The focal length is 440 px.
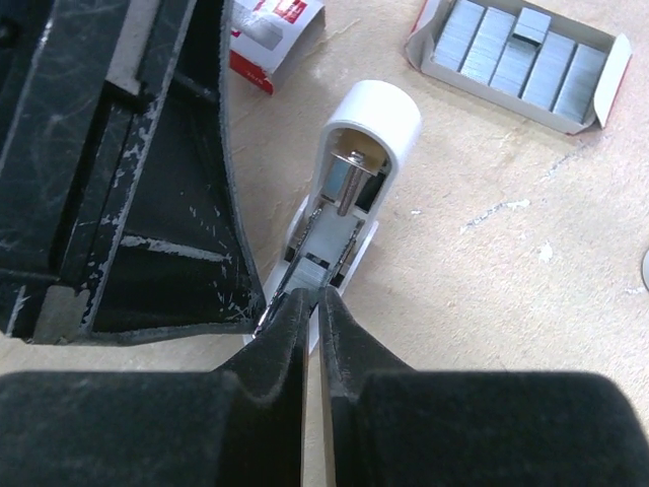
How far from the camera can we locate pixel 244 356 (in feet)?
0.285

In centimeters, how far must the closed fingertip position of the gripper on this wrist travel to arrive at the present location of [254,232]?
4.2

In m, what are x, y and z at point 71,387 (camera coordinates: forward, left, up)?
(0.033, 0.020, -0.011)

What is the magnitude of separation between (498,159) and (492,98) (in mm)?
25

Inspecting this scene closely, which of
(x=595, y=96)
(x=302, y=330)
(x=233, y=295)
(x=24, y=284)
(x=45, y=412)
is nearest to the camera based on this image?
(x=45, y=412)

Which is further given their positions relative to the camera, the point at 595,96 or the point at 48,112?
the point at 595,96

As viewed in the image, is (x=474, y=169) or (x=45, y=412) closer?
(x=45, y=412)

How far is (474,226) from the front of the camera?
17.5cm

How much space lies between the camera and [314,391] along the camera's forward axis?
0.544 ft

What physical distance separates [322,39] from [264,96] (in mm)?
36

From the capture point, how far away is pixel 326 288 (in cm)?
14.1

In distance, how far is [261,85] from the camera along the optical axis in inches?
7.16

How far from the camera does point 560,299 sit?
17.1cm

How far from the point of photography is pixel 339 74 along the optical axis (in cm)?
18.5

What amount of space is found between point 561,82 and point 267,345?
16.1cm

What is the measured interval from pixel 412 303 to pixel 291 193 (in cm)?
6.5

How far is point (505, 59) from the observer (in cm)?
17.8

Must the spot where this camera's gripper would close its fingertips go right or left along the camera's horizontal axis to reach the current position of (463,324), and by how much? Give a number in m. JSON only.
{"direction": "right", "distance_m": 0.057}

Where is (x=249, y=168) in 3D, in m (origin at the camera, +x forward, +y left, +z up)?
(0.179, 0.030, 0.030)

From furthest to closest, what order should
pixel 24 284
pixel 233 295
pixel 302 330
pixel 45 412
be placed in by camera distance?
pixel 233 295
pixel 302 330
pixel 24 284
pixel 45 412

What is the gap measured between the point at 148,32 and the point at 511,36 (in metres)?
0.153

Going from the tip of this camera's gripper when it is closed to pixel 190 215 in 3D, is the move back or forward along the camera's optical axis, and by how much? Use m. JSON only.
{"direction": "back", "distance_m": 0.030}

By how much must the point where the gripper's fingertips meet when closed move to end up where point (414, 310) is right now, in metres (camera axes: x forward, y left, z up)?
(0.021, -0.038, -0.008)

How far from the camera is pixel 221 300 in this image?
0.136m

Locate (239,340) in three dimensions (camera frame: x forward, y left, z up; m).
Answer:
(0.170, 0.033, -0.038)

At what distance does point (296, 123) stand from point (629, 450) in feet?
0.550
